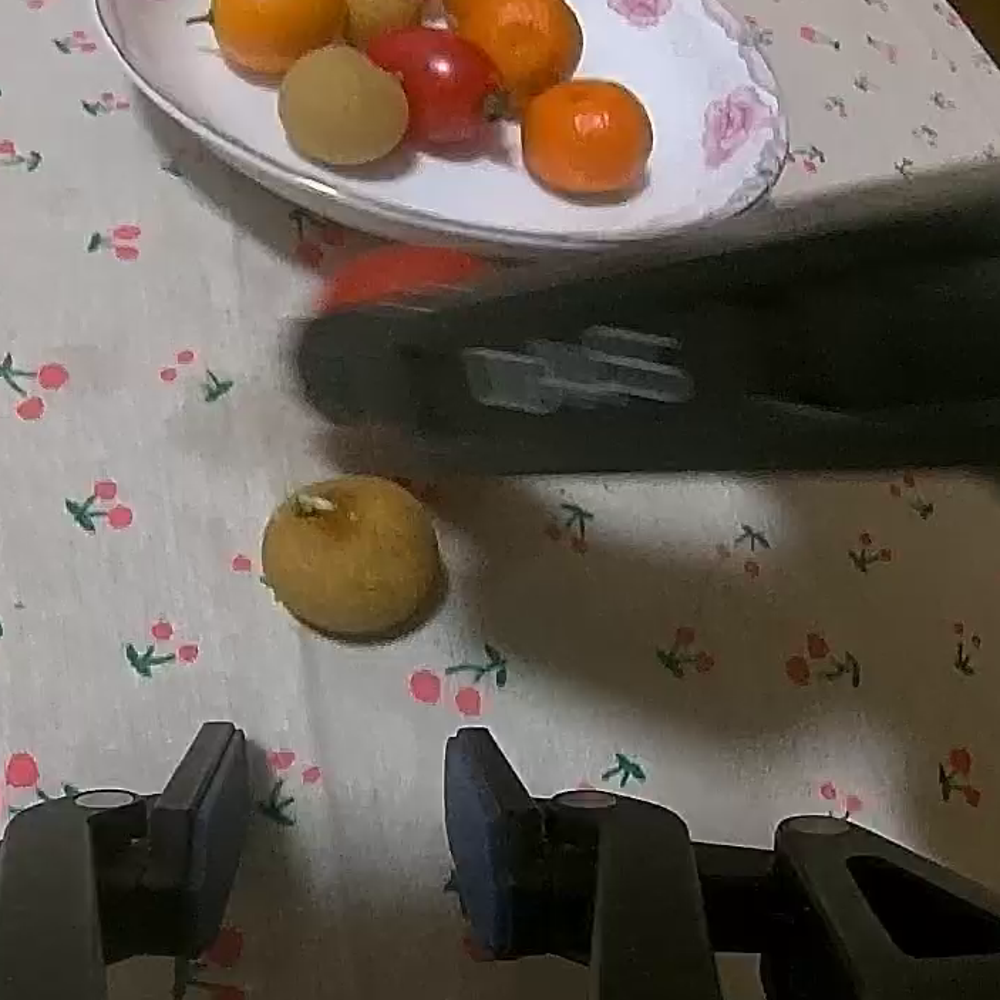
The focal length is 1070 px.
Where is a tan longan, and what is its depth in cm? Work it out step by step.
Pixel: (353, 555)
Opposite edges: (264, 580), (438, 540)
Span in the image = √((438 − 264)² + (580 − 540)²) = 179 px
Real span ≈ 3.2 cm
Distance = focal length × real span ÷ span in the image = 1070 × 3.2 ÷ 179 = 19.1 cm
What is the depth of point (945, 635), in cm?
22.3
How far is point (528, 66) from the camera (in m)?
0.26
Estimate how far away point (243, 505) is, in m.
0.21
